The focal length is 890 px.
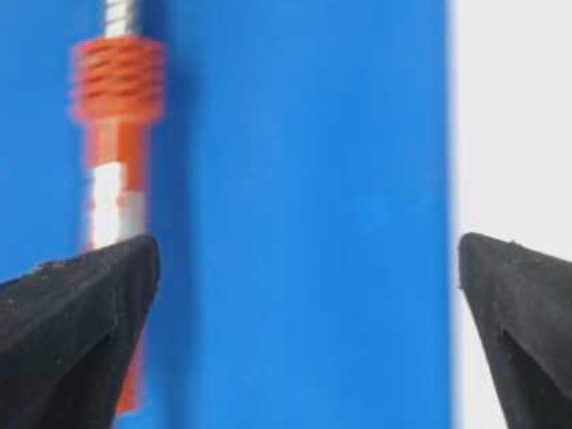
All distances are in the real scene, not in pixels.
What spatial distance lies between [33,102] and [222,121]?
0.190ft

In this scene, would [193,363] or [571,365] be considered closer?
[571,365]

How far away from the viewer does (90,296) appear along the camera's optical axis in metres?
0.117

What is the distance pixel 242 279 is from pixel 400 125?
71mm

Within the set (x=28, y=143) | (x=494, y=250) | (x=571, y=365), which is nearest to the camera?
(x=571, y=365)

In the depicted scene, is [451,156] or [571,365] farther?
[451,156]

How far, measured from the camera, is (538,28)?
0.292m

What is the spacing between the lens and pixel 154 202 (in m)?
0.281

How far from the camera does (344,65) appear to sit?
0.941ft

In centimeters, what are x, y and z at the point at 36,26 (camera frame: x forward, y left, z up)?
(28.0, 7.7, 5.8)

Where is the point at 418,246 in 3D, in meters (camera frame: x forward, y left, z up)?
(0.287, -0.043, -0.010)

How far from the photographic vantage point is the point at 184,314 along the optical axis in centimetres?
28.0

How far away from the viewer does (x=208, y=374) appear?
0.920ft

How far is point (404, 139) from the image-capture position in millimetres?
288

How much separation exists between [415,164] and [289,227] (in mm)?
46

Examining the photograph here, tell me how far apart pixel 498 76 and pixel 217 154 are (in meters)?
0.095

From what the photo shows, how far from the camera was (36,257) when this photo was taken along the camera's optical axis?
27.7cm

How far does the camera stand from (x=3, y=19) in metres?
0.280

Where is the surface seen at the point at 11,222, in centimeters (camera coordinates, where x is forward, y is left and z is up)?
(27.7, 8.4, -0.2)

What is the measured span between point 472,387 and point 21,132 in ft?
0.535

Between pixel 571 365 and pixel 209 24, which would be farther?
pixel 209 24

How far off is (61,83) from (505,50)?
143mm

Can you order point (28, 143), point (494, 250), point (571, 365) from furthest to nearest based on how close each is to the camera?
point (28, 143)
point (494, 250)
point (571, 365)
